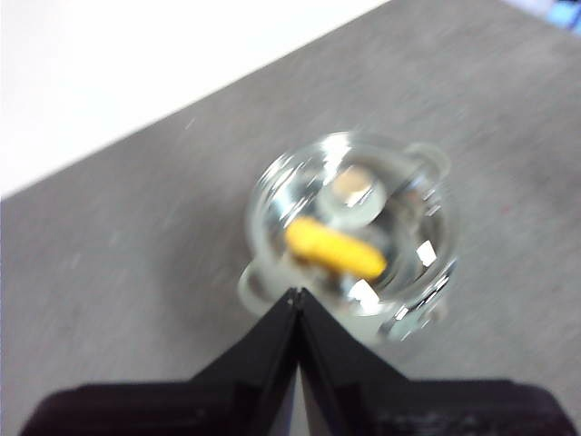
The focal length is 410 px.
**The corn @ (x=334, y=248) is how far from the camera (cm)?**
Looks like 51.9 cm.

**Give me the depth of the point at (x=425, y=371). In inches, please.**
Estimated at 20.2 in.

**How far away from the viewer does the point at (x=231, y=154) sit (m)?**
About 0.721 m.

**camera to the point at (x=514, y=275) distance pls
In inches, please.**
22.4 in from the camera.

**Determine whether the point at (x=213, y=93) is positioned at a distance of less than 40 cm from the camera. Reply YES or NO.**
NO.

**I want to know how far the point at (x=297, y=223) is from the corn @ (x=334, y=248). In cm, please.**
Roughly 6.2 cm.

